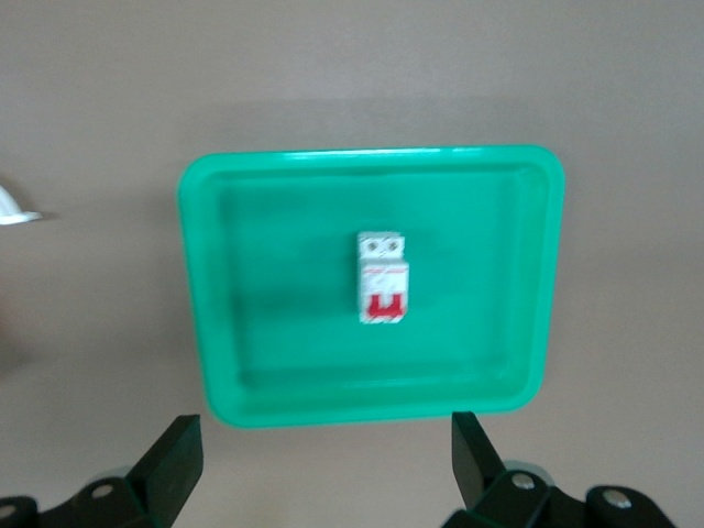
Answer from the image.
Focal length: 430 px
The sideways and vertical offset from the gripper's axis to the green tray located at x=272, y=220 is 6 cm to the left and 7 cm up.
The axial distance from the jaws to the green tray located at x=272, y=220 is 24 cm.
